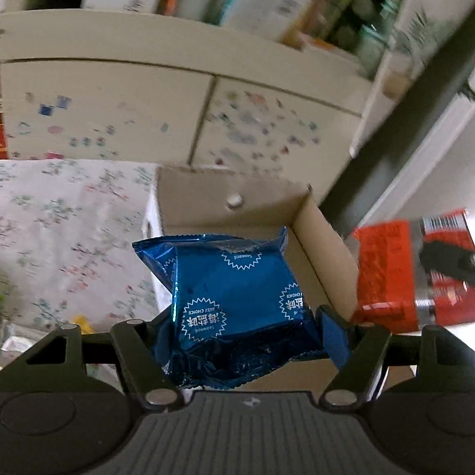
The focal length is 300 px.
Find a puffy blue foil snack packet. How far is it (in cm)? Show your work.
Position in the image: (240, 318)
Endpoints: (169, 314), (306, 305)
Apparent size = √((306 - 169)² + (314 - 305)²) = 137 px
Actual size ≈ 5.6 cm
Depth = focal length · actual size / apparent size = 300 · 5.6 / 137 = 12.3 cm
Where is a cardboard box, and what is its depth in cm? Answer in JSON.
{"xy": [188, 202], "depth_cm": 29.3}
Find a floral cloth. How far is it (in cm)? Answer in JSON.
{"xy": [47, 233], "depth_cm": 25.9}
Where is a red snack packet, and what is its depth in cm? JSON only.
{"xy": [403, 298], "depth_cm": 14.4}
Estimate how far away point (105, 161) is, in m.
0.34
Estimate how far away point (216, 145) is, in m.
0.39
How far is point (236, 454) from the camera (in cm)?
4.5
